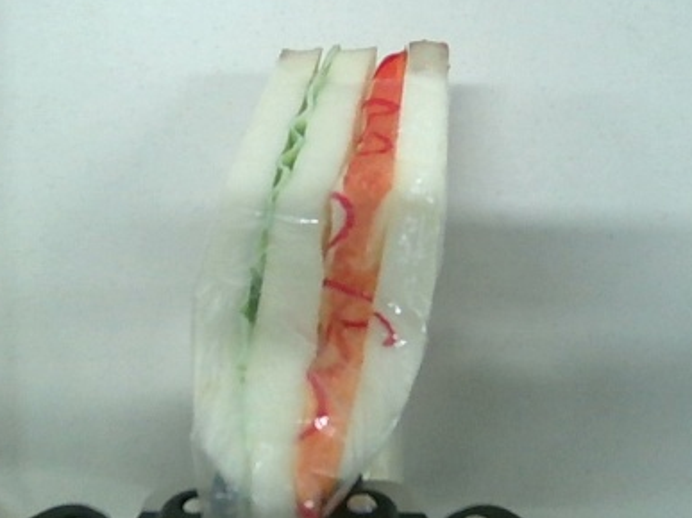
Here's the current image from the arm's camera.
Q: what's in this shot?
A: A white-bread sandwich in clear plastic, with green and orange-red fillings, stands upright against a plain pale background with black parts along the bottom edge.
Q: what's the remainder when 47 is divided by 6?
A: 5
Q: How far into the scene is pixel [594, 375], counting from the camera (cm)? Round it.
A: It's about 25 centimetres away.
Q: From the point near [667, 61], how far is the sandwich near [331, 309] (cm)? Round it.
A: My estimate is 16 centimetres.
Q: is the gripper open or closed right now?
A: I can't tell, since only some black parts show along the bottom edge.
Q: Depth of the point near [667, 61] from the viewer (cm)? Round it.
A: It's 23 centimetres away.
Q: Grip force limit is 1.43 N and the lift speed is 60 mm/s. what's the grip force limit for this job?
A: The grip force limit is 1.43 N.
Q: How far away does the sandwich near [331, 309] sit from the point where this was shot (cm)? Round it.
A: About 13 centimetres.
